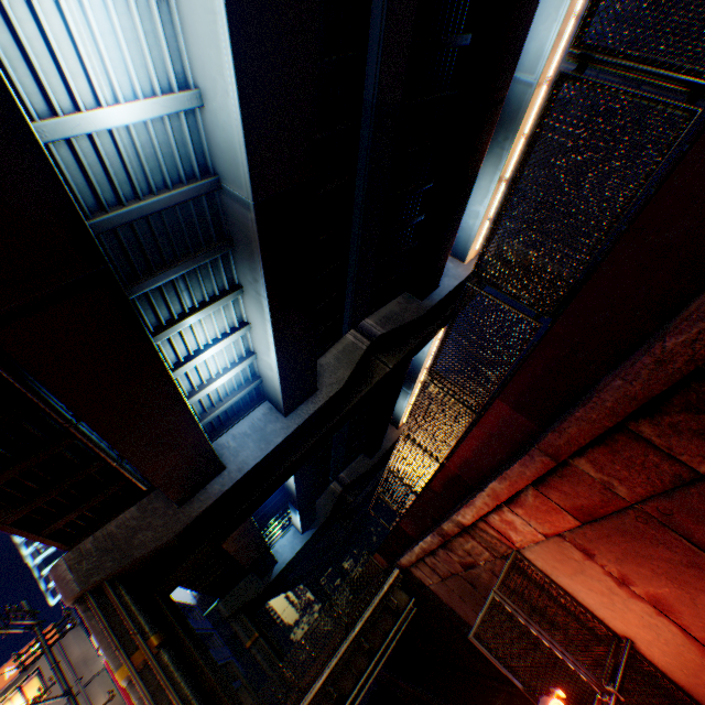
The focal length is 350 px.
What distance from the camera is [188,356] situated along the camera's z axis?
38.3ft

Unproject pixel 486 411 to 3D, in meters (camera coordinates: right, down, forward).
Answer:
(2.42, 1.06, 6.37)

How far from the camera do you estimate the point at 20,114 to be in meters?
4.62

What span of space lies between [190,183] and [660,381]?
31.4ft

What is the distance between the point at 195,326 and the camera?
1126cm

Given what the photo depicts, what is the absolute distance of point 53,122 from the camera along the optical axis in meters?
5.81

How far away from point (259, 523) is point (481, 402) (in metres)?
26.5

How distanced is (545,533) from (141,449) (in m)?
10.5

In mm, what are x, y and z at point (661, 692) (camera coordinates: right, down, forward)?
(5903, 6492, 6734)

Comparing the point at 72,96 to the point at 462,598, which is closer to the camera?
the point at 72,96

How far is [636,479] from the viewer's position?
15.7ft

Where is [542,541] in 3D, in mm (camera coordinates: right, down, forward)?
(3879, 3856, 7195)

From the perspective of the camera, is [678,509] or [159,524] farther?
[159,524]

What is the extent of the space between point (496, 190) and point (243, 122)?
1832 centimetres

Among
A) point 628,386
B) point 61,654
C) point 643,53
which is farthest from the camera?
point 643,53

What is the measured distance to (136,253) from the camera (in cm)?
848

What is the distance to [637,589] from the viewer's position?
20.0ft

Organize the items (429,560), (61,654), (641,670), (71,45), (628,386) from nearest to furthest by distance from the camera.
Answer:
1. (628,386)
2. (71,45)
3. (641,670)
4. (429,560)
5. (61,654)

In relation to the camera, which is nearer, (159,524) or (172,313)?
(172,313)

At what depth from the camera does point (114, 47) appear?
6129 millimetres

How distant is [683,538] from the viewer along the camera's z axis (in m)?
4.86

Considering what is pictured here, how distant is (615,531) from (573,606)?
3.14 metres

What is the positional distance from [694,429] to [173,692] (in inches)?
589
